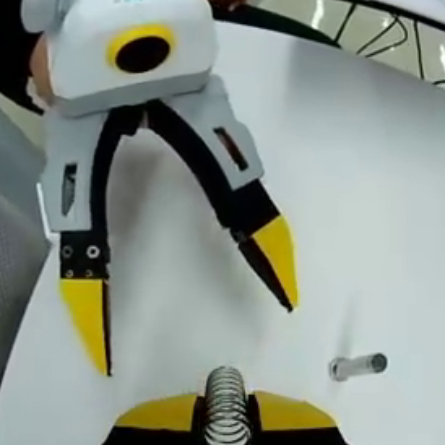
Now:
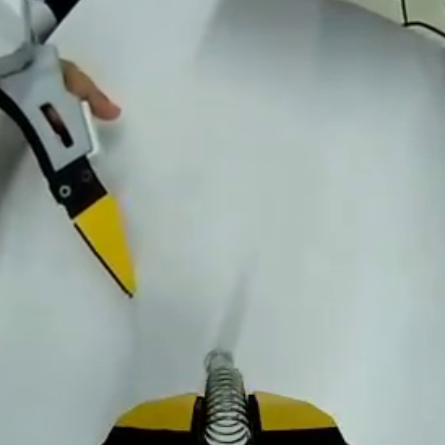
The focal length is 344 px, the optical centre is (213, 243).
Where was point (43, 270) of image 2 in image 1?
[169, 294]
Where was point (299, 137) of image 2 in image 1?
[374, 180]
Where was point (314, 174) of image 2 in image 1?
[389, 210]
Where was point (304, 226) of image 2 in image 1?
[388, 251]
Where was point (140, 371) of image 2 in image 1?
[270, 381]
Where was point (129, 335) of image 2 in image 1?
[259, 349]
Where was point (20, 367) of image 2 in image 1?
[144, 390]
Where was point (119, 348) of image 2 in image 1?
[250, 362]
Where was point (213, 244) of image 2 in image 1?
[323, 268]
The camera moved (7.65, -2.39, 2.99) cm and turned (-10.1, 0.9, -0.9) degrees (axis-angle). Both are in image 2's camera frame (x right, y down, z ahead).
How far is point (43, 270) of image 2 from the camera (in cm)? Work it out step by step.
In image 1: (169, 294)
Lens distortion: too large to triangulate
Depth by eye ≈ 20.3 cm
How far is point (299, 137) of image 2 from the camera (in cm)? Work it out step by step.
In image 1: (374, 180)
Lens distortion: too large to triangulate
Depth by eye ≈ 23.5 cm
